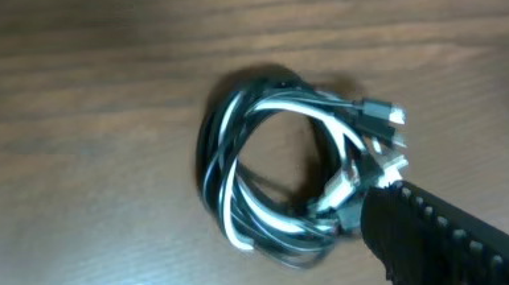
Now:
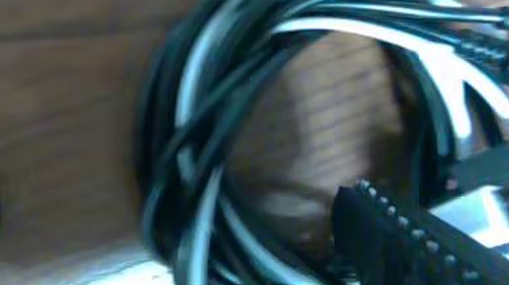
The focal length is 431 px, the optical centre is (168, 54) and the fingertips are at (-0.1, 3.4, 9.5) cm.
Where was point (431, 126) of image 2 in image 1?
[330, 153]
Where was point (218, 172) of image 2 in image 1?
[235, 161]
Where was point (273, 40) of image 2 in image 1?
[257, 111]
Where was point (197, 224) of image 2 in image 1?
[226, 184]
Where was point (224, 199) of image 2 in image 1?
[237, 174]
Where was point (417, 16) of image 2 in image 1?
[320, 104]
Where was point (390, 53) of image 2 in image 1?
[312, 121]
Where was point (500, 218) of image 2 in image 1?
[347, 182]
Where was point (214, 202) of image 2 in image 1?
[233, 174]
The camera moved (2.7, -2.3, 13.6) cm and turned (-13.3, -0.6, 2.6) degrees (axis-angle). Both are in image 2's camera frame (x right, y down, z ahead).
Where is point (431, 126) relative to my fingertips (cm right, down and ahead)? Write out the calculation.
Match in image 1: (330, 153)
Lens distortion: small
With the camera's turn undone = (330, 153) rotated by (13.3, 0.6, -2.6) degrees = (333, 44)
Disparity in x = 333 − 431 = -98 px
Pixels from centre = 333 − 168 = 165 px
Depth = (focal length × move right − pixels from centre × move ahead) / disparity = (431 × 2.7 − 165 × 13.6) / (-98) = (1163.7 − 2244) / (-98) = -1080.3 / (-98) = 11.0 cm
Right of the camera = (x − centre x) × depth / focal length = (431 − 168) × 11.0 / 431 = 6.7 cm
Down from the camera = (y − centre y) × depth / focal length = (126 − 54) × 11.0 / 431 = 1.8 cm
Offset = (right, down, depth) − fingertips = (6.7, 1.8, 11.0) − (-0.1, 3.4, 9.5) = (6.8, -1.6, 1.5) cm
Between the fingers? no
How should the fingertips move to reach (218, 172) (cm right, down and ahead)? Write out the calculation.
Match in image 1: (235, 161)
Lens distortion: small
With the camera's turn undone = (235, 161) rotated by (13.3, 0.6, -2.6) degrees = (240, 56)
Disparity in y = 56 − 172 = -116 px
Pixels from centre = 56 − 54 = 2 px
Depth = (focal length × move down − pixels from centre × move ahead) / disparity = (431 × (-2.3) − 2 × 13.6) / (-116) = (-991.3 − 27.2) / (-116) = -1018.5 / (-116) = 8.8 cm
Right of the camera = (x − centre x) × depth / focal length = (218 − 168) × 8.8 / 431 = 1.0 cm
Down from the camera = (y − centre y) × depth / focal length = (172 − 54) × 8.8 / 431 = 2.4 cm
Offset = (right, down, depth) − fingertips = (1.0, 2.4, 8.8) − (-0.1, 3.4, 9.5) = (1.1, -1.0, -0.7) cm
Between the fingers? maybe
